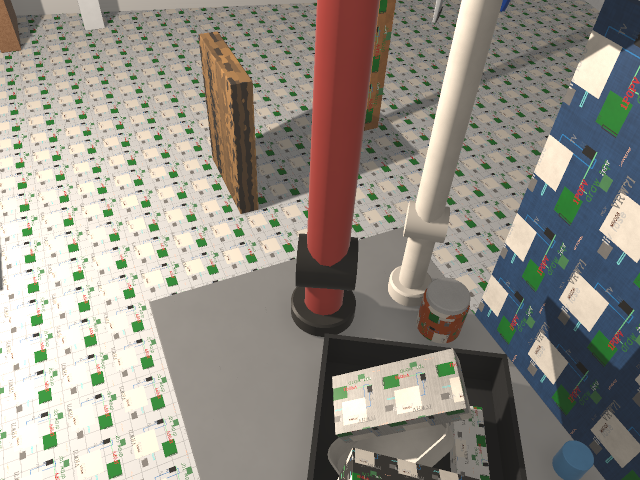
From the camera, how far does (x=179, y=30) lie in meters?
3.442

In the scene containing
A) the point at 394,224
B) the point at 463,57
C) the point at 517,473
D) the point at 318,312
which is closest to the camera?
the point at 463,57

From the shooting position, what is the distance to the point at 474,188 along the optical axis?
8.047 feet

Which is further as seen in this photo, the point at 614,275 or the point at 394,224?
the point at 394,224

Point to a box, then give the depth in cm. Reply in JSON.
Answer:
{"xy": [400, 397], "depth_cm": 76.7}

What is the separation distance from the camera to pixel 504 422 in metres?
0.835

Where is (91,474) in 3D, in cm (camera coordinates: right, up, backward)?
(-63.0, -64.7, -149.0)

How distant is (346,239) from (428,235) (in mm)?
153

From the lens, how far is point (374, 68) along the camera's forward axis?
2.498 meters

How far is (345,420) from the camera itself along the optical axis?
0.781 metres

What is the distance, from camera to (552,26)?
375.5cm

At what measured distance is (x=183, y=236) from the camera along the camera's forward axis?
2.152 m

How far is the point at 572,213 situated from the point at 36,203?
2032mm

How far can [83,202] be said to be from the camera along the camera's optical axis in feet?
7.432

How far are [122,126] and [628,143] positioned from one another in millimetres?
2292

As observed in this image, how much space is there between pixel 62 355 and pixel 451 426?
1.380 meters

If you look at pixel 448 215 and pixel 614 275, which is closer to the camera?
pixel 448 215

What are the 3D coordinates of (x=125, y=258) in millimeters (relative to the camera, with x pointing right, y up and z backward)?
(-740, -70, -2056)
